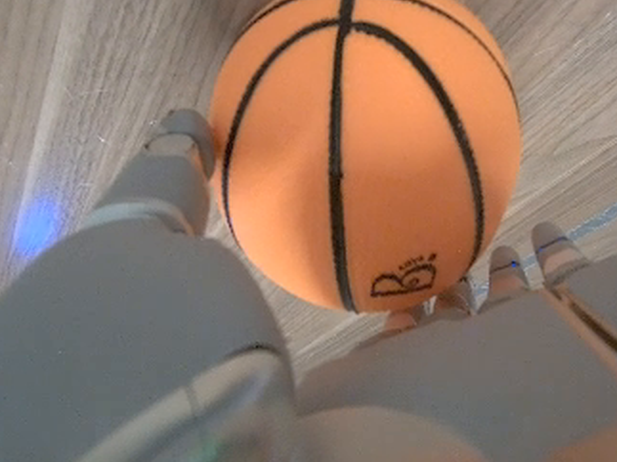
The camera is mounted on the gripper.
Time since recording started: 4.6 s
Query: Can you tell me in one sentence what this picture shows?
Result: A grey robotic hand is reaching around an orange ball with black basketball-style lines, above a surface with a wood-grain look.
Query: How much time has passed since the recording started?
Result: 4.6 seconds have passed since the recording started.
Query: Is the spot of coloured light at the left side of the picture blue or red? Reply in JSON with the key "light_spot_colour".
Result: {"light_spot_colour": "blue"}
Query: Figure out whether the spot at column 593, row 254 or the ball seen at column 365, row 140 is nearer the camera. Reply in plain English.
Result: The closer one is the ball seen at column 365, row 140.
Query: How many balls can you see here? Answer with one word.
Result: One
